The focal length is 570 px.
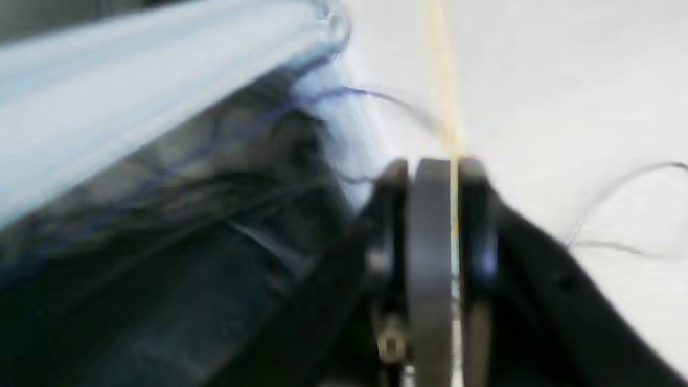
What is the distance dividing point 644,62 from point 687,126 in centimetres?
4.6

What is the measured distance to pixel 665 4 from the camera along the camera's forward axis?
293mm

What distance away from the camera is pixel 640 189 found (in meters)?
0.326

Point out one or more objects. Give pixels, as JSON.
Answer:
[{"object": "yellow cable", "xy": [438, 8]}]

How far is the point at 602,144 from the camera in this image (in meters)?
0.325

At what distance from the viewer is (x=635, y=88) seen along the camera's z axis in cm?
31.1

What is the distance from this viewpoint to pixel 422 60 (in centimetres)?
34.4

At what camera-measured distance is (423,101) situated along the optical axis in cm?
35.2

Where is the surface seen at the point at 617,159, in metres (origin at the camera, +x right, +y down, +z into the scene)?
(0.165, -0.021, 0.325)

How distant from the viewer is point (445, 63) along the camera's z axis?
34.0 cm

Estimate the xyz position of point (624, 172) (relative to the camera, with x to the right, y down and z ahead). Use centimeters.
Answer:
(17.0, -1.4, 32.6)

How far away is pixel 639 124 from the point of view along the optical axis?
0.316m
